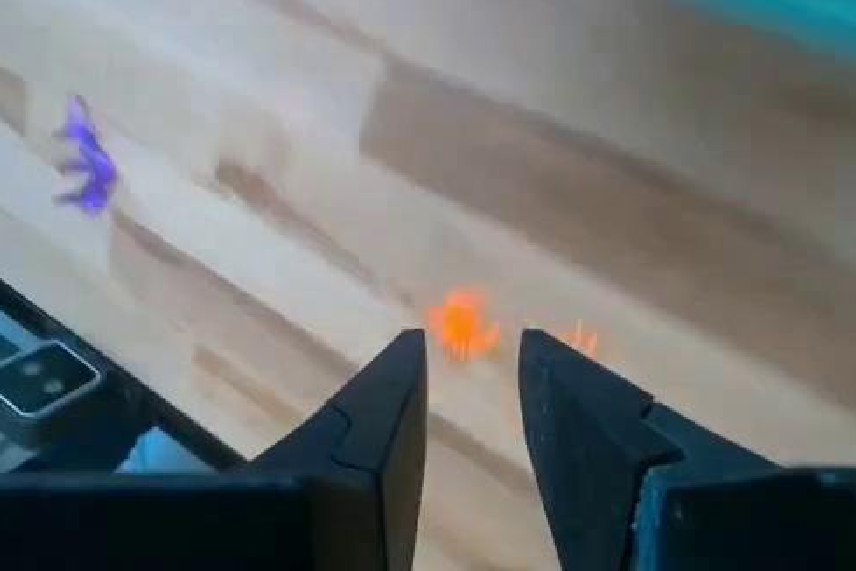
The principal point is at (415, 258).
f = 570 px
Taking the point where the gripper's fingers meet when closed as the origin, give the x, y, z location of the orange plastic spider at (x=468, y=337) in mm along the camera axes, x right, y down, z forward.
(7, 14, 124)
